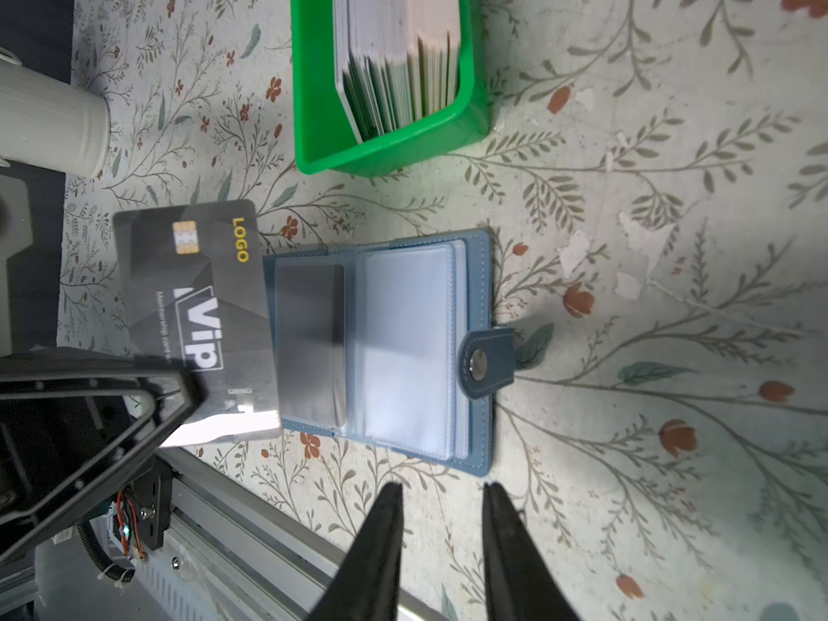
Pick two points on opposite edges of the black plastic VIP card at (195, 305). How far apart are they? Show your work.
Actual size ≈ 8.4 cm
Edge pixels: (182, 206), (213, 439)
Apparent size = √((213 − 182)² + (439 − 206)²) = 235 px
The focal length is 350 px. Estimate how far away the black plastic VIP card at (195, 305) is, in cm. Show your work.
Distance = focal length × actual size ÷ apparent size = 350 × 8.4 ÷ 235 = 12.5 cm
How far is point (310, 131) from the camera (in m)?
0.170
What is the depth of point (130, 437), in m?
0.129
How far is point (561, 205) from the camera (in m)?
0.147
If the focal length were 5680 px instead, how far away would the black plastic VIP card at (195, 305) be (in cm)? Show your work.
Distance = focal length × actual size ÷ apparent size = 5680 × 8.4 ÷ 235 = 203.0 cm
